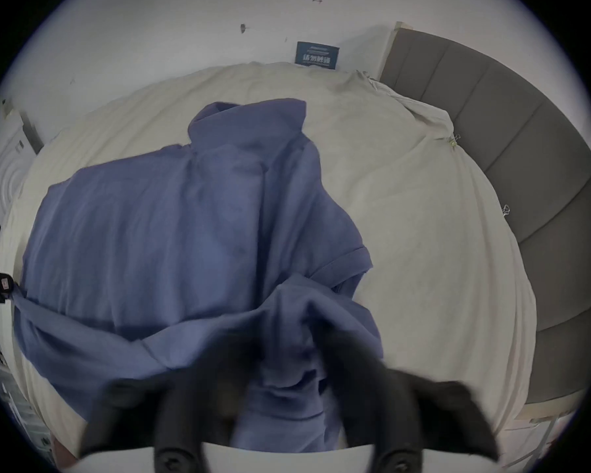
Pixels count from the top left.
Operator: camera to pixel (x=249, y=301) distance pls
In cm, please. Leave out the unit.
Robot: 12.5
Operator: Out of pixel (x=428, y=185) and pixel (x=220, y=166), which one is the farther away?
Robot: pixel (x=428, y=185)
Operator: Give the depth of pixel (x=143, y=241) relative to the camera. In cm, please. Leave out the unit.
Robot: 13.8
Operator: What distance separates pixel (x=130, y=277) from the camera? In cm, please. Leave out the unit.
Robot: 12.1
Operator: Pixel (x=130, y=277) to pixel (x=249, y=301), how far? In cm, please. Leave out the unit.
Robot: 11.5
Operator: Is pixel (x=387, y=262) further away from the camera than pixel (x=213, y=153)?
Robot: no
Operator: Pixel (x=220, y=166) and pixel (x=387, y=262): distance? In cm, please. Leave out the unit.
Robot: 18.6
